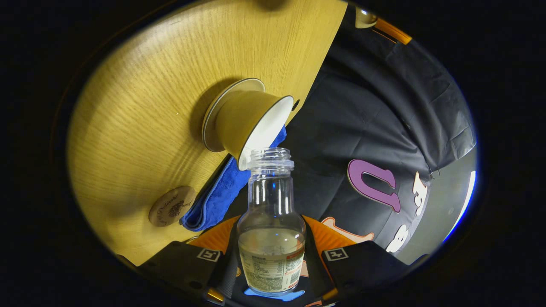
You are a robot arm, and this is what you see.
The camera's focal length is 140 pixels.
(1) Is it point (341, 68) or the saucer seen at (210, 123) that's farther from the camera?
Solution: Point (341, 68)
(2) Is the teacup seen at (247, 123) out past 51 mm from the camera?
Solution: Yes
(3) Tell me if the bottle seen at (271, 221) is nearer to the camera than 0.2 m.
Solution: Yes
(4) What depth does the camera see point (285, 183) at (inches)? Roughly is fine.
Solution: 4 in
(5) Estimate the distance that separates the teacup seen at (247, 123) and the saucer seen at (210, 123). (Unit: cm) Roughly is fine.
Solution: 3 cm
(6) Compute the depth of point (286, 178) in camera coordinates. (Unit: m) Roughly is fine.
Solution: 0.10 m
